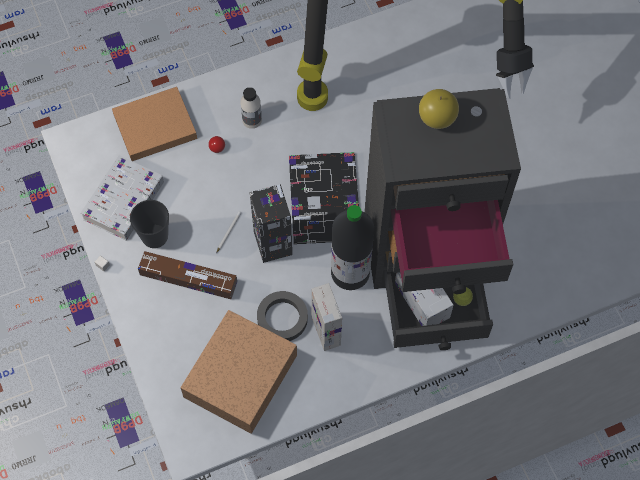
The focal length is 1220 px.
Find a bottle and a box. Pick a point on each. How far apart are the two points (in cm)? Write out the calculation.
Bottle: at (351, 248), depth ≈ 252.5 cm
Box: at (187, 275), depth ≈ 270.3 cm
Offset across the image ≈ 36.5 cm
Depth offset = 270.3 - 252.5 = 17.8 cm
Total distance = √(offset across the image² + depth offset²) = √(36.5² + 17.8²) = 40.6 cm
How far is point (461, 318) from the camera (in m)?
2.684
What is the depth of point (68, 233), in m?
3.574
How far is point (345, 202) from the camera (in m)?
2.813
